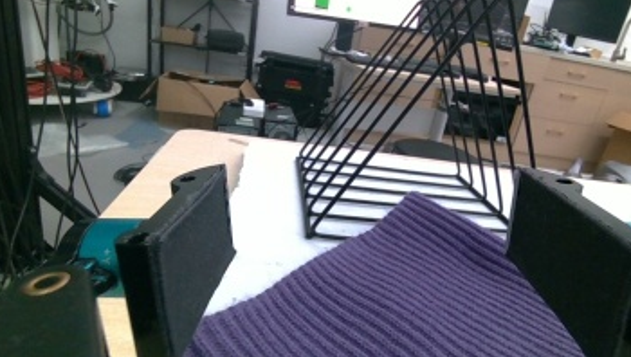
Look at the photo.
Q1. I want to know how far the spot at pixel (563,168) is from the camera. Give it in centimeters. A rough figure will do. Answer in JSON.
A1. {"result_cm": 295}

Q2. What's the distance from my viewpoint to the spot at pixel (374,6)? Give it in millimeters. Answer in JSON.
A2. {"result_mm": 1709}

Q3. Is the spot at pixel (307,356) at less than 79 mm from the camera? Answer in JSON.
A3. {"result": false}

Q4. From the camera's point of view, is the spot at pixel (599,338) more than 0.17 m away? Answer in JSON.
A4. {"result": false}

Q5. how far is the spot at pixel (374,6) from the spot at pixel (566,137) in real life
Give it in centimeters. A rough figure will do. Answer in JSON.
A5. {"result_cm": 205}

